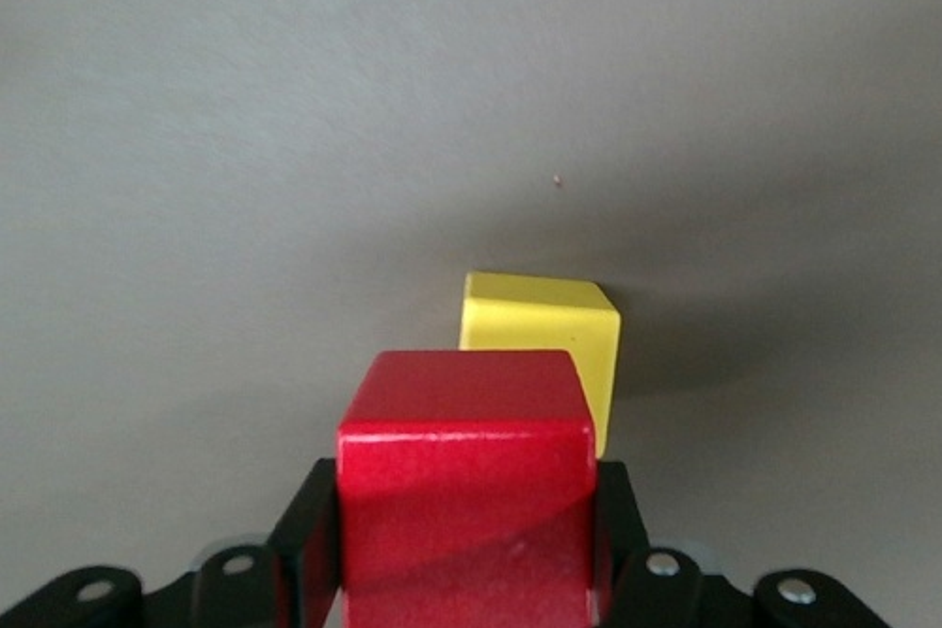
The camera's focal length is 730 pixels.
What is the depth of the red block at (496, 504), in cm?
14.2
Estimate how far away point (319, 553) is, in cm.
13.3
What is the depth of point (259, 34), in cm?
26.2
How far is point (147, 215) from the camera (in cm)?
26.8
